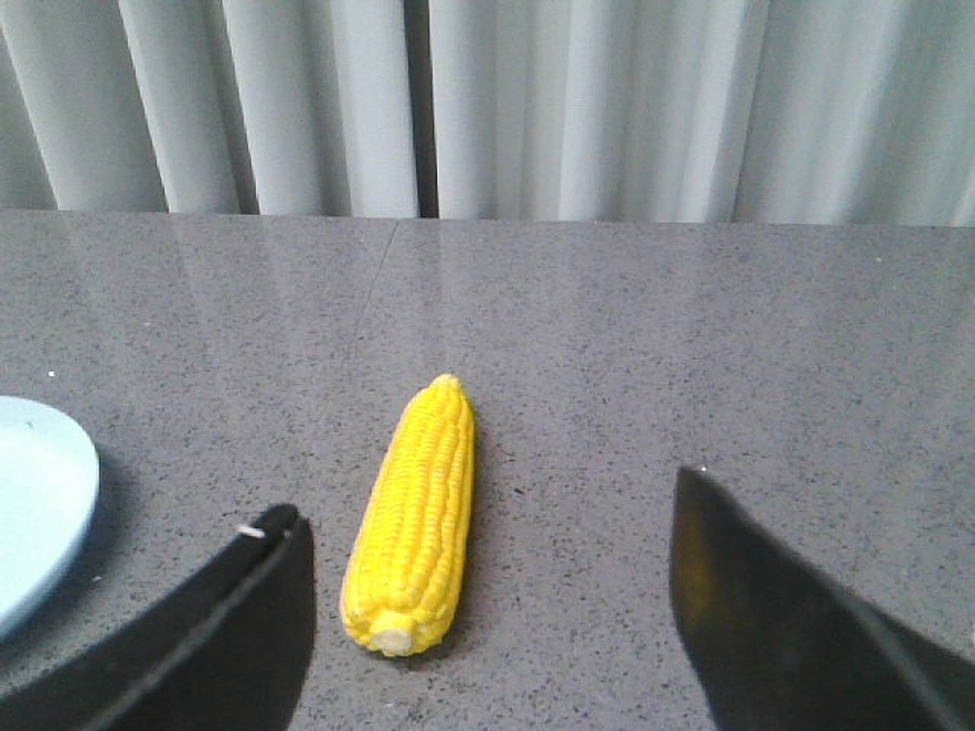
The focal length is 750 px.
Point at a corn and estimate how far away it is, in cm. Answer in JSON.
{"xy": [401, 587], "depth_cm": 30.3}
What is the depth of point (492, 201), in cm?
73.0
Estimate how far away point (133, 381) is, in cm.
49.8
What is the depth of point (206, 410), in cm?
47.3
